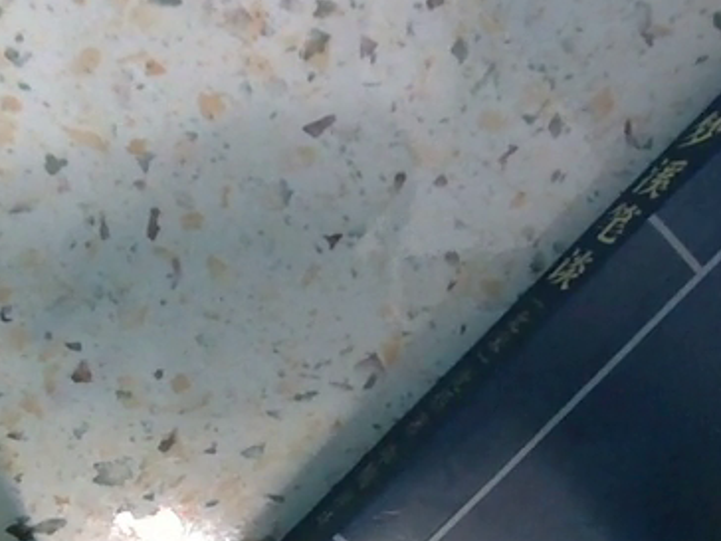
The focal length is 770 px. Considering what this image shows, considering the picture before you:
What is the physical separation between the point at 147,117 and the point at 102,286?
0.018 m

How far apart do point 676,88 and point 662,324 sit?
0.026 meters

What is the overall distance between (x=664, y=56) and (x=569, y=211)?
0.063ft

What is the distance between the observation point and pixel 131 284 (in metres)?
0.081

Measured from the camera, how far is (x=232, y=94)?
7.8 cm

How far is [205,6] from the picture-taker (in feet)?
0.249

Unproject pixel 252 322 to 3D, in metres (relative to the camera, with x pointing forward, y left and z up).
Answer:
(0.084, 0.012, -0.006)

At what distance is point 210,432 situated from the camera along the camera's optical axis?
0.087 metres

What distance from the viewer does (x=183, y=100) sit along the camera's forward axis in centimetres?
7.8

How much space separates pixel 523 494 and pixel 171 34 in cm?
6.2

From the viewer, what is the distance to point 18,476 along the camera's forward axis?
8.4 centimetres

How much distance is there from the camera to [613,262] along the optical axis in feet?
0.271

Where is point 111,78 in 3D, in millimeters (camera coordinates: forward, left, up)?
(76, 24, 19)

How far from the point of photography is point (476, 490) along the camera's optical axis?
0.086 metres

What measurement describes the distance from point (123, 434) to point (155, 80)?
0.039m

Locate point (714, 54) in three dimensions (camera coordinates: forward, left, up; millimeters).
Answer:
(86, -39, 24)

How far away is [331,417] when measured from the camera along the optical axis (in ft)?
0.292
